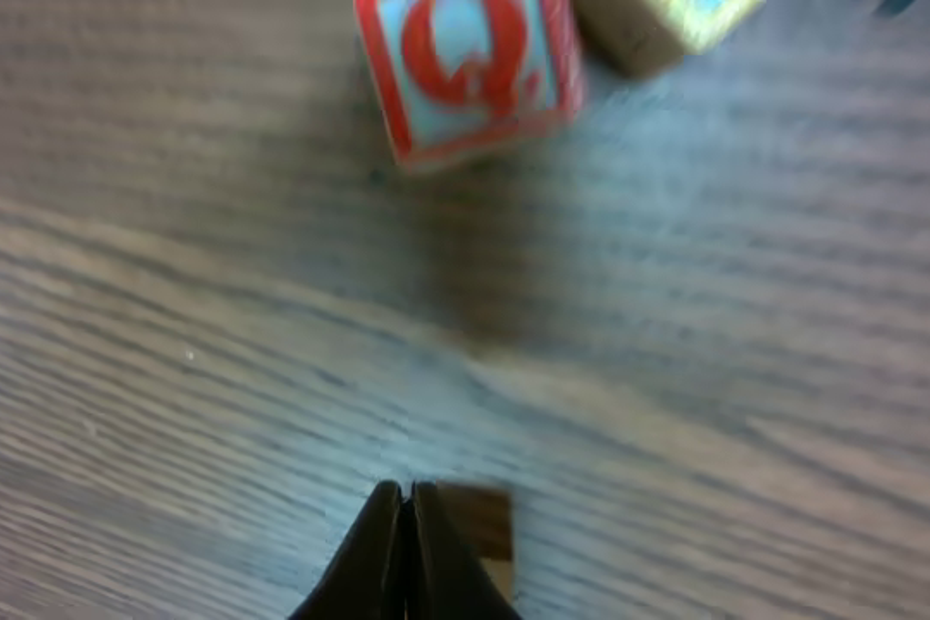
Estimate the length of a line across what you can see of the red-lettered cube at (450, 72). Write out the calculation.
Real size ≈ 2.9 cm
Opposite edges: (376, 90), (577, 43)
Size in the image = √((577 − 376)² + (90 − 43)²) = 206 px
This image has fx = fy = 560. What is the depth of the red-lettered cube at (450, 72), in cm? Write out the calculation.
Distance = focal length × real size ÷ size in the image = 560 × 2.9 ÷ 206 = 7.9 cm
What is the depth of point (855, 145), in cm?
10.1
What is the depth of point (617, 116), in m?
0.11
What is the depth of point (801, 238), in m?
0.11
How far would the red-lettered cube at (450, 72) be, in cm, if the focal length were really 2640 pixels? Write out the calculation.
Distance = focal length × real size ÷ size in the image = 2640 × 2.9 ÷ 206 = 37.2 cm
